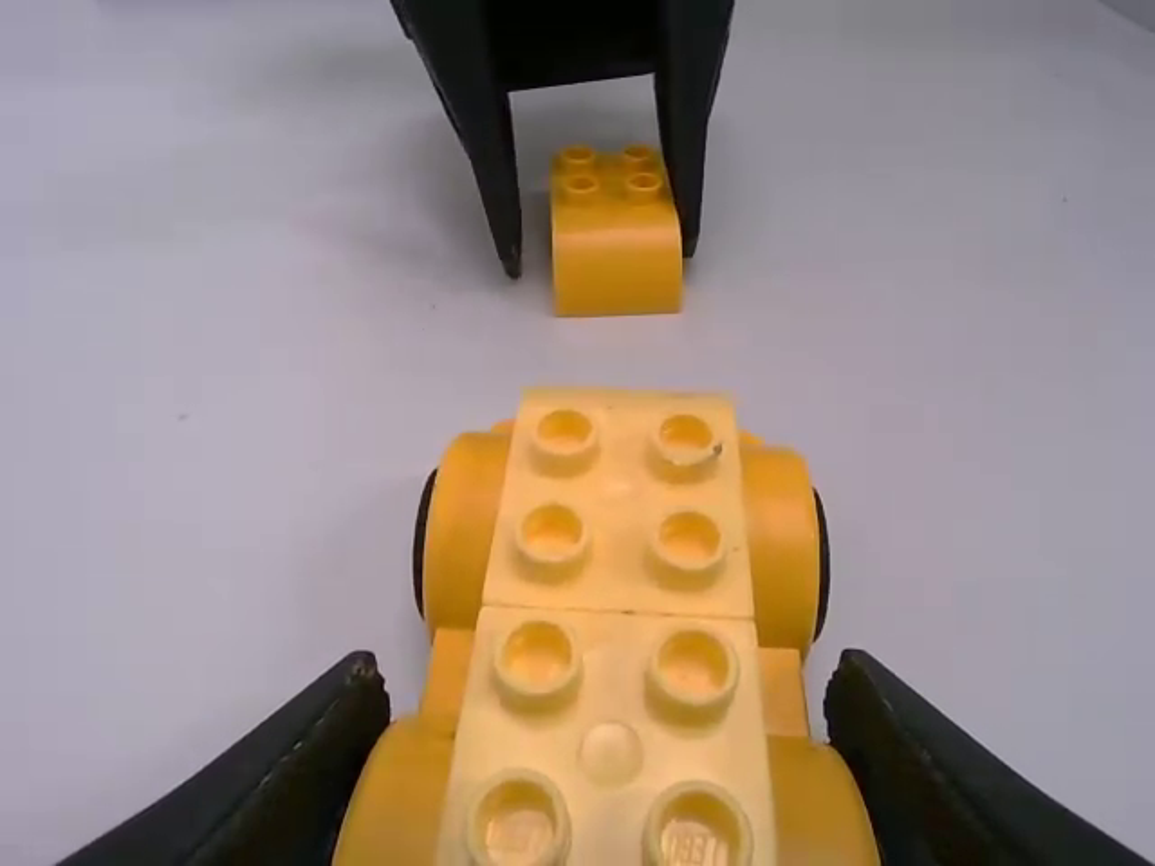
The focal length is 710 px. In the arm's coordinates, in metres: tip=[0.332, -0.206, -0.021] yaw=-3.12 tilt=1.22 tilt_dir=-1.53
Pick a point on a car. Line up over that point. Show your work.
Car: at (618, 515)
Going straight down, the gripper lands at: (596, 695)
Gap right in the picture: about 0.004 m
Gap up in the picture: about 0.014 m
Picture right, in the arm's axes = (cos(yaw), sin(yaw)) = (cos(-3.12), sin(-3.12)) = (-1.000, -0.022)
Picture up, in the arm's axes = (-sin(yaw), cos(yaw)) = (0.022, -1.000)
Move = gap right * picture right + gap up * picture up = 0.004 * (-1.000, -0.022) + 0.014 * (0.022, -1.000) = (-0.004, -0.014) m
New position = tip + move = (0.332, -0.206) + (-0.004, -0.014) = (0.328, -0.220) m
Distance to move = sqrt((-0.004)^2 + (-0.014)^2) = 0.015 m
Already lined up (within 0.02 m)? 0.015 < 0.02, so yes
